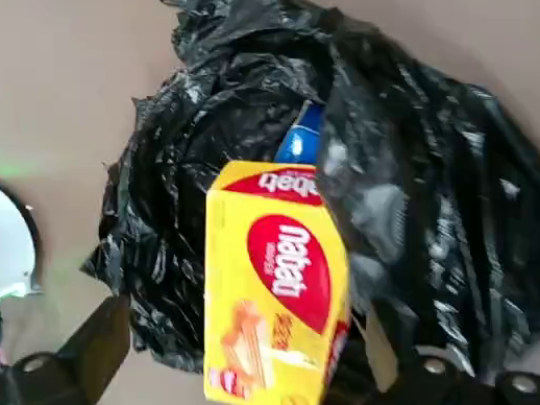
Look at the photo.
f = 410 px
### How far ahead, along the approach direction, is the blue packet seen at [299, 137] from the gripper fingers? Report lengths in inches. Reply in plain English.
For the fingertips to be even with the blue packet seen at [299, 137], the arm must advance 4.2 in.

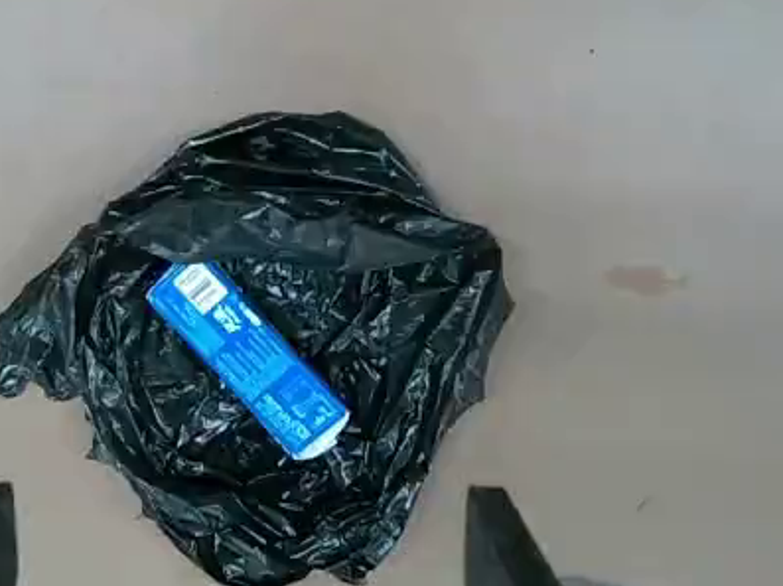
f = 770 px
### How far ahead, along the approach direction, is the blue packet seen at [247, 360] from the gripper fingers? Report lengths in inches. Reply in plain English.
For the fingertips to be even with the blue packet seen at [247, 360], the arm must advance 16.5 in.

